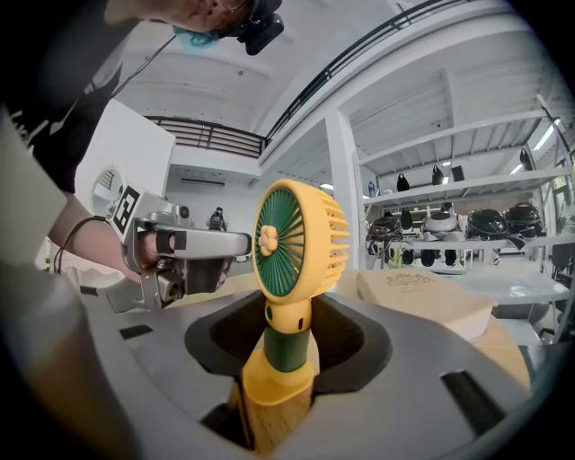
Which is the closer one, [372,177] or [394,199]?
[394,199]

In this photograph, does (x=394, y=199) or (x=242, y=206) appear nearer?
(x=394, y=199)

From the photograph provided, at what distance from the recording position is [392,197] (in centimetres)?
98.2

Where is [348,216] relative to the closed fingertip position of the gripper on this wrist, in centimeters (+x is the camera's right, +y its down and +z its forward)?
(59.0, -15.2, 114.8)

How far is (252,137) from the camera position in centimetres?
338.0

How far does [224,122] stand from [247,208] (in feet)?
14.559

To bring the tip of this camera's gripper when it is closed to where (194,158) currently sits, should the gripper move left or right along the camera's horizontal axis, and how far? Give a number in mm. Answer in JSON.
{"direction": "left", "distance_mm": 2131}

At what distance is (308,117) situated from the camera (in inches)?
67.36

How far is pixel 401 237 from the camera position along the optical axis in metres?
1.050

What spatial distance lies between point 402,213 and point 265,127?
5.207 m

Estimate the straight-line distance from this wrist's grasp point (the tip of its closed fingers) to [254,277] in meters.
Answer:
0.336

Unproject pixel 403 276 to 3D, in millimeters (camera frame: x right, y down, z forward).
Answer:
(227, 96, 211)

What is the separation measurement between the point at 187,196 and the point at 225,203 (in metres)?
1.187

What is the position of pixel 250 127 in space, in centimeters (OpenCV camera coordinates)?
(-151.0, -399.7, 461.2)

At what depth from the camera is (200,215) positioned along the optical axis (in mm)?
3607

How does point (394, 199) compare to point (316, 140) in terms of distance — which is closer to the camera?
point (394, 199)

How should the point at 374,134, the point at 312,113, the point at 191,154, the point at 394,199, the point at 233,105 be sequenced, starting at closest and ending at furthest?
1. the point at 394,199
2. the point at 312,113
3. the point at 374,134
4. the point at 191,154
5. the point at 233,105

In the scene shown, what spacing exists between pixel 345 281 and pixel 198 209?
14.215 ft

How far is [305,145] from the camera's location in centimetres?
217.4

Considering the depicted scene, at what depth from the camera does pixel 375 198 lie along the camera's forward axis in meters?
1.121

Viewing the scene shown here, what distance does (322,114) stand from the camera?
149.5 cm

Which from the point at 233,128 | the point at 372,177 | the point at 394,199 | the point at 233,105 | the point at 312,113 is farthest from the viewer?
the point at 233,105

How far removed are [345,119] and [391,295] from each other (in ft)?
6.451

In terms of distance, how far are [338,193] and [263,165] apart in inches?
95.87

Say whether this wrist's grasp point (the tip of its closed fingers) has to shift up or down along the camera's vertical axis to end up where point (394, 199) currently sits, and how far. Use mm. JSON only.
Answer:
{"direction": "up", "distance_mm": 295}

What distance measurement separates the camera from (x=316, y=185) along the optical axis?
14.663 ft

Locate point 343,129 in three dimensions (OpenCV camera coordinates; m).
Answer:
(0.634, -1.112, 1.296)
